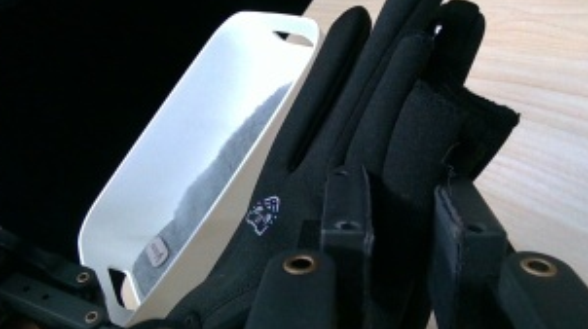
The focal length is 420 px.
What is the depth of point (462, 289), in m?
0.074
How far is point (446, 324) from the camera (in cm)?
7.7
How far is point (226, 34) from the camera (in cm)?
43.9
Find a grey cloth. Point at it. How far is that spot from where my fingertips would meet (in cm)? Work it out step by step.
Where the fingertips would meet: pixel (385, 190), depth ≈ 11.2 cm
Grey cloth: pixel (168, 244), depth ≈ 35.8 cm
Ahead = object depth - fingertip depth = 35.8 - 11.2 = 24.6 cm
Right of the fingertips ≈ -16.4 cm
Down from the fingertips ≈ 6.0 cm
Distance = √(ahead² + right² + down²) = √(24.6² + (-16.4)² + 6.0²) = 30.2 cm
